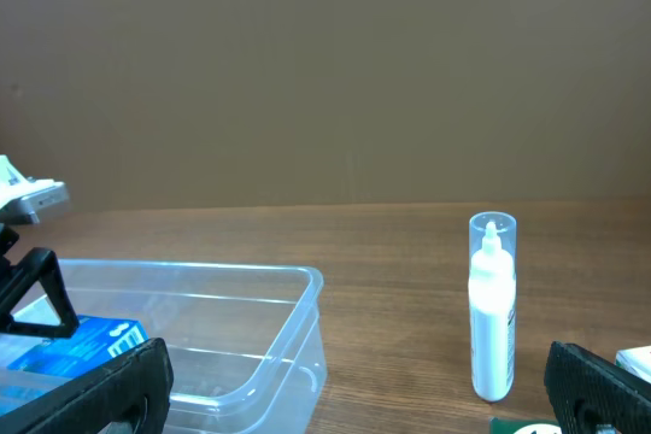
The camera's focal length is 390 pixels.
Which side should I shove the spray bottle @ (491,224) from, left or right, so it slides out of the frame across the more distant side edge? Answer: right
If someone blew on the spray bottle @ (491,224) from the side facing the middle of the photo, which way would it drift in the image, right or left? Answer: right
